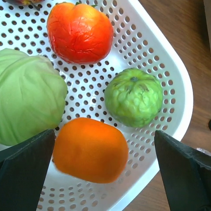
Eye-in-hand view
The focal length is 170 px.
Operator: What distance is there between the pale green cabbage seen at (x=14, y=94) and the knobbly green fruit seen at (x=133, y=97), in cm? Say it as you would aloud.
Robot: eleven centimetres
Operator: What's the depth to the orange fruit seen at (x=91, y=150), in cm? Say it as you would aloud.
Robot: sixteen centimetres
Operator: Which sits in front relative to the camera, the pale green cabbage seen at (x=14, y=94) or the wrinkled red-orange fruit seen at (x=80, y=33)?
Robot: the pale green cabbage
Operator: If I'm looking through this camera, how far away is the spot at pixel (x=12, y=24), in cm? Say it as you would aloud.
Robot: twenty-three centimetres
